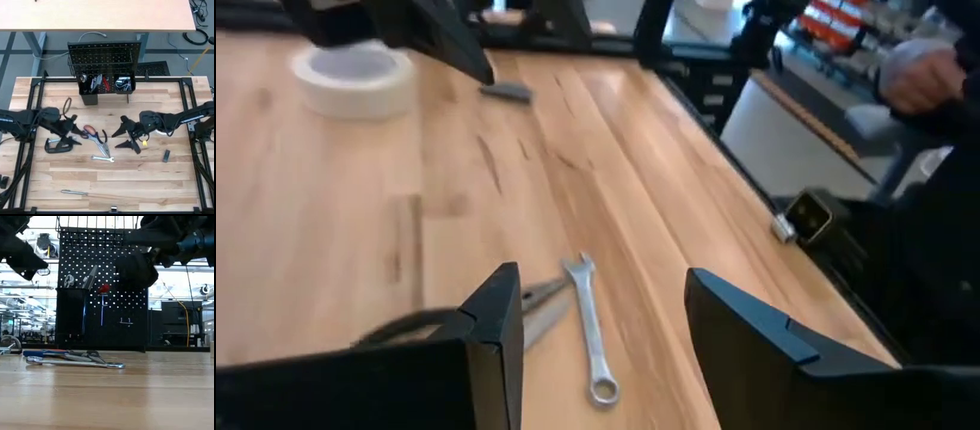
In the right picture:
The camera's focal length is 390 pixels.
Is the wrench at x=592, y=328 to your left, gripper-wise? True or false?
True.

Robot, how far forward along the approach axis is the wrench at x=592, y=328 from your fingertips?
That'd be 0.144 m.

